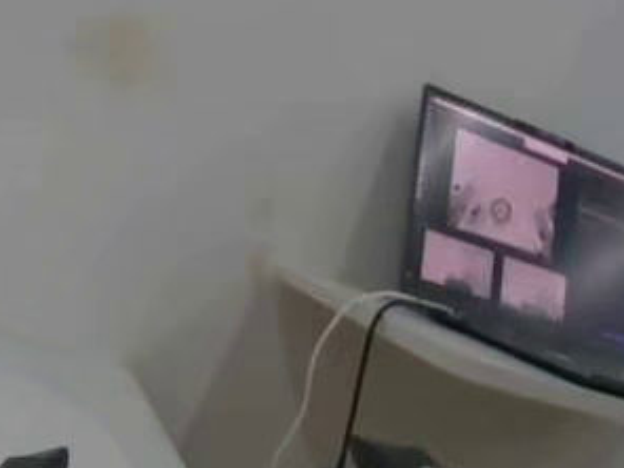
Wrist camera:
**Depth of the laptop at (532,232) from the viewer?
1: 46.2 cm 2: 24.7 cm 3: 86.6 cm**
3

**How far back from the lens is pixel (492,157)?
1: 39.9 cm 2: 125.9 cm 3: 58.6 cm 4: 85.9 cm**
4

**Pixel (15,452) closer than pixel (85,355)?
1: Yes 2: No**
1

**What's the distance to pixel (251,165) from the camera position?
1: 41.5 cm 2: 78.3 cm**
2

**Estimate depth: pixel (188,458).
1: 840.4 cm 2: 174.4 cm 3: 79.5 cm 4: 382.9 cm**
3

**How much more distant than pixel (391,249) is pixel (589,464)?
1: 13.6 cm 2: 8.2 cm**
1

